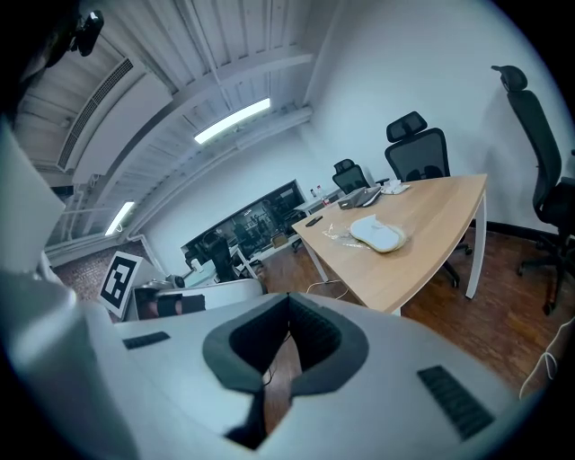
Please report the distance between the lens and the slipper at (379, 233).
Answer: It's roughly 38.2 cm from the lens.
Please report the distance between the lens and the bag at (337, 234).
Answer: It's roughly 62.3 cm from the lens.
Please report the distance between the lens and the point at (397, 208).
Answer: It's roughly 50.8 cm from the lens.
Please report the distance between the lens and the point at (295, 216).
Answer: It's roughly 320.3 cm from the lens.
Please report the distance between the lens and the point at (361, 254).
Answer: It's roughly 38.8 cm from the lens.
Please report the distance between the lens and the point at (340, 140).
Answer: It's roughly 216.4 cm from the lens.
